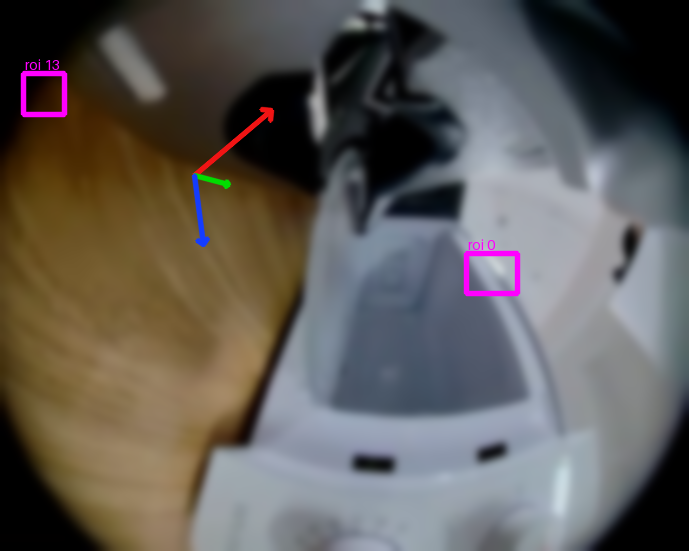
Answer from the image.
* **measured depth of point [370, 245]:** 34.0 cm
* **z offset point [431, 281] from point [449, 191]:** 9.2 cm
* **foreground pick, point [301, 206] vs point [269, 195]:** point [269, 195]
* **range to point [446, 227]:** 26.6 cm
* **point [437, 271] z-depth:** 30.5 cm
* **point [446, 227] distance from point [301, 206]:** 25.5 cm
